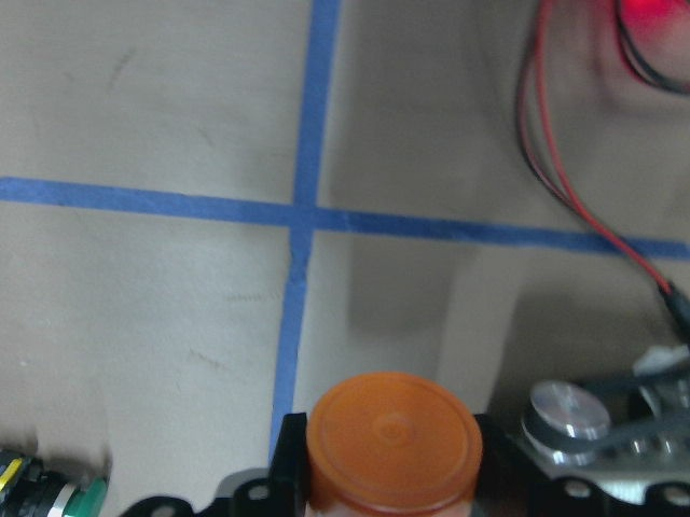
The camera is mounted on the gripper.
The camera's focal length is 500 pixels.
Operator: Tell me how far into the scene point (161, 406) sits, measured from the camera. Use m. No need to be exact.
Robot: About 0.24 metres.
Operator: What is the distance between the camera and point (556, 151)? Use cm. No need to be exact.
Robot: About 20 centimetres from the camera.
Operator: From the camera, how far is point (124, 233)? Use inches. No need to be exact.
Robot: Its depth is about 8 inches.
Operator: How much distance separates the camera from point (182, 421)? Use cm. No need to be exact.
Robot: Depth: 25 centimetres.
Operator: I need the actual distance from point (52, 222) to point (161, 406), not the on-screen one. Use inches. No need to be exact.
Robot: Around 4 inches.
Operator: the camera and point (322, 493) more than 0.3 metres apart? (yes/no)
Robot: No.
